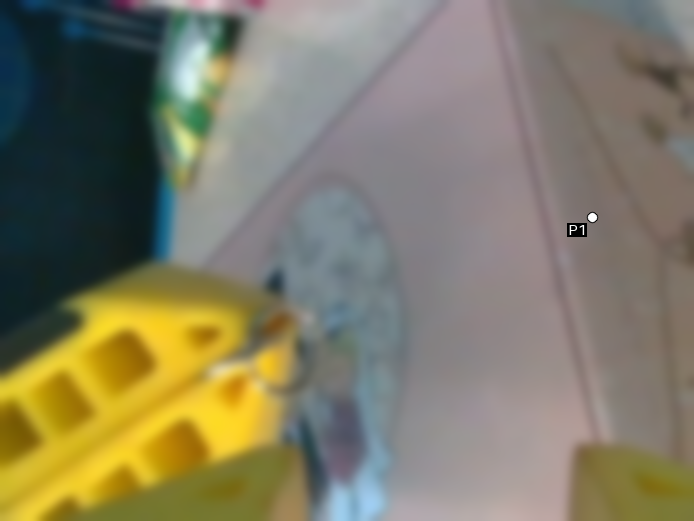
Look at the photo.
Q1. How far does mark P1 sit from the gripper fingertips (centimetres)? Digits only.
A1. 11.8

